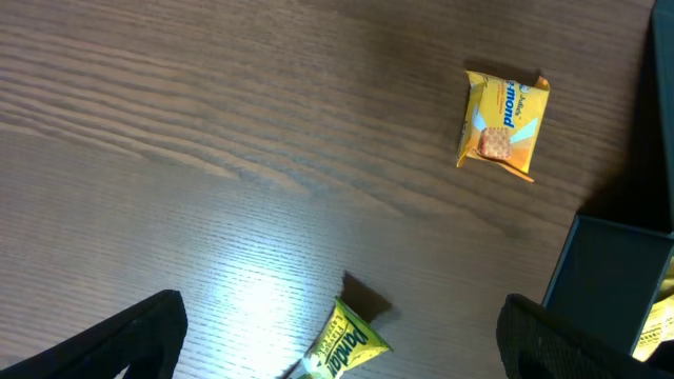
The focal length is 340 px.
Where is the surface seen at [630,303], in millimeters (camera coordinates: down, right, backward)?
(70, 179, -208)

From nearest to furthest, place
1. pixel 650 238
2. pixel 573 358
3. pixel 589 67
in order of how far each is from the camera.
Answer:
pixel 573 358 → pixel 650 238 → pixel 589 67

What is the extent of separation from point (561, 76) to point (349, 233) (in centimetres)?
20.7

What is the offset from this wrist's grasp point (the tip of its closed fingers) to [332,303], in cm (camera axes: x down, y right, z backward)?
(6.0, -0.5, -18.7)

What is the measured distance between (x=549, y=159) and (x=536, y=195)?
30 mm

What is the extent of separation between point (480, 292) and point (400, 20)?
0.743ft

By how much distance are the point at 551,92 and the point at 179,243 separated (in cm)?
32.0

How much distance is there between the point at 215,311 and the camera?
0.930ft

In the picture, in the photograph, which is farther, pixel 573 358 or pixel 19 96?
pixel 19 96

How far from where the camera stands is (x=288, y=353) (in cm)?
28.7

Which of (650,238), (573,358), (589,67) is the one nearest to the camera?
(573,358)

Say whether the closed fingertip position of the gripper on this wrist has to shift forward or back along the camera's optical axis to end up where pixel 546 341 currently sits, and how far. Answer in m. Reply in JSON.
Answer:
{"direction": "back", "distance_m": 0.022}

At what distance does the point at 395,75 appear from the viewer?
26.5 centimetres

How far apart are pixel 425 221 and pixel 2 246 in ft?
1.141

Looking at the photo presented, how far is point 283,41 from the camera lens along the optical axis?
0.263 meters

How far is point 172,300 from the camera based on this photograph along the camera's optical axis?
0.296 ft

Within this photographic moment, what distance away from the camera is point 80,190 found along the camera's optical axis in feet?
0.900

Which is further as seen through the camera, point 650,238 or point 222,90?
point 222,90

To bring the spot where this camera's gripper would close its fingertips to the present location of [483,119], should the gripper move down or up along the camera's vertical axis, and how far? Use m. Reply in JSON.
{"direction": "up", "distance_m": 0.084}

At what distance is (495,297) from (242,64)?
0.277m

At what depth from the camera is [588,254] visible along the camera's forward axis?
9.85 inches

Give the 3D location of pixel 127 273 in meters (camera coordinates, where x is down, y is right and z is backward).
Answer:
(0.069, -0.175, -0.281)

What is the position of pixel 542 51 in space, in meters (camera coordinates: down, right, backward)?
(-0.108, 0.158, -0.263)

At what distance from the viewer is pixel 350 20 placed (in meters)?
0.261

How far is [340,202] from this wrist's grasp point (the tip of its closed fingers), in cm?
18.1

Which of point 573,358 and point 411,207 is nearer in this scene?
point 573,358

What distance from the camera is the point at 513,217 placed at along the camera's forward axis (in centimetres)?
27.5
